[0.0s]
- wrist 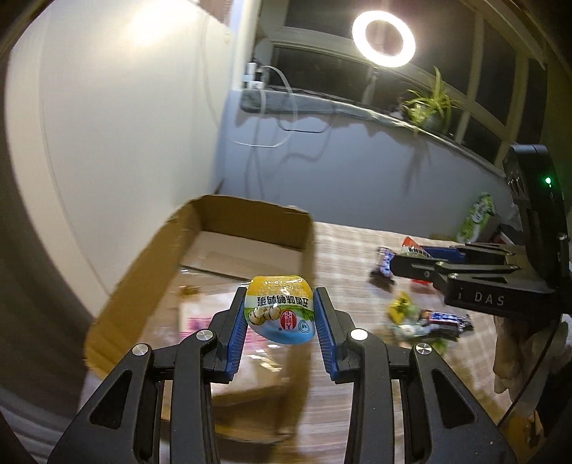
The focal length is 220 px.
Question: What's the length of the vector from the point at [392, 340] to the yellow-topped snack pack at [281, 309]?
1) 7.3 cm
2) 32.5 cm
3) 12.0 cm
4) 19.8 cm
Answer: 4

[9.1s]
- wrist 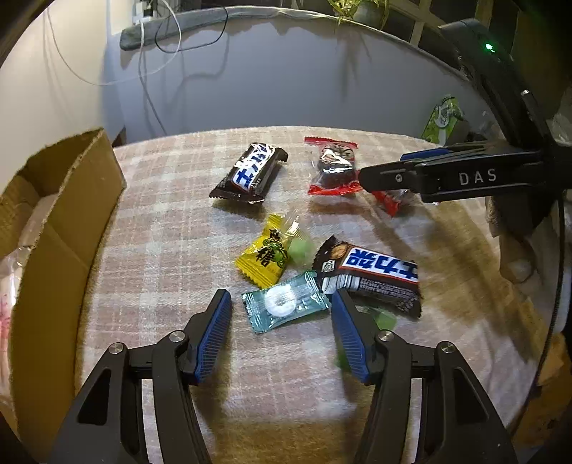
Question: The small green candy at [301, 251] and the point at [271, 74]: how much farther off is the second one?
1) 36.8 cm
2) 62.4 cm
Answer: 1

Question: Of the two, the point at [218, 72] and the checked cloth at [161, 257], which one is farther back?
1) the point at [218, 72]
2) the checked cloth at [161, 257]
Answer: 1

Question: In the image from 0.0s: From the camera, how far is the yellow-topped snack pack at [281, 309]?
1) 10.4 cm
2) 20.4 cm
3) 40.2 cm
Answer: 1

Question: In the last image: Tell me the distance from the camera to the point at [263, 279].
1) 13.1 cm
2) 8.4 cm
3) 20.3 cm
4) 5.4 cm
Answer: 1

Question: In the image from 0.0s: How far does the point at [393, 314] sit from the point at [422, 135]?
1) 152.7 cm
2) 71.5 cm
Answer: 2

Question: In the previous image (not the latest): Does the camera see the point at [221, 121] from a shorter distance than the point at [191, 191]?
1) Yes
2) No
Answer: 2

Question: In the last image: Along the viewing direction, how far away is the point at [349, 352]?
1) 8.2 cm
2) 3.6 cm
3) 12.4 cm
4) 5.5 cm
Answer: 1

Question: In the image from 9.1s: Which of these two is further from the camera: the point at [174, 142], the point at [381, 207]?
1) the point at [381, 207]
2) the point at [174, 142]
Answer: 2

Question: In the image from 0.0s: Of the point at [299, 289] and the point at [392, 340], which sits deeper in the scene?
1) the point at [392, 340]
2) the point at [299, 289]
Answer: 1

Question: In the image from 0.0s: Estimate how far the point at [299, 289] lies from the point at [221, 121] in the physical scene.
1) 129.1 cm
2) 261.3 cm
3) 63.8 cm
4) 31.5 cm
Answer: 3

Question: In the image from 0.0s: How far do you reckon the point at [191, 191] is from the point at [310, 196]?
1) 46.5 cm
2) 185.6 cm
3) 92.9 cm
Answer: 1

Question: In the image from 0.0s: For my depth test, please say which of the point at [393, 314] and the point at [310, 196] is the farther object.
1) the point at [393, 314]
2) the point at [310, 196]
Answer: 2

